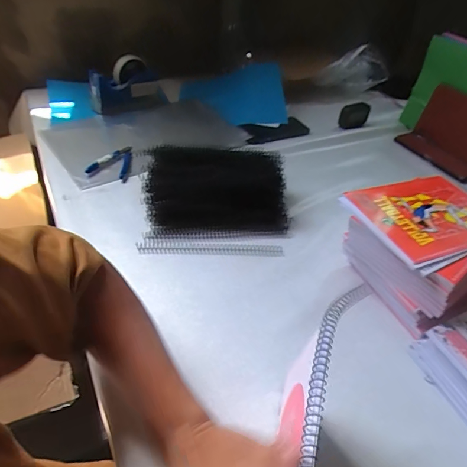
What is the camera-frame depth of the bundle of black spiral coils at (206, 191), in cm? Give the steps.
Opposite edges: (142, 188), (285, 188)
True size parallel to the image plane ≈ 24.1 cm
Size in pixels = 285 - 142 = 143 px
Focal length ≈ 350 px
Depth = focal length * true size / size in pixels = 350 * 24.1 / 143 = 59.0 cm
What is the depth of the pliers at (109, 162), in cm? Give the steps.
Opposite edges: (84, 170), (130, 170)
True size parallel to the image plane ≈ 8.8 cm
Size in pixels = 130 - 84 = 46 px
Depth = focal length * true size / size in pixels = 350 * 8.8 / 46 = 67.0 cm
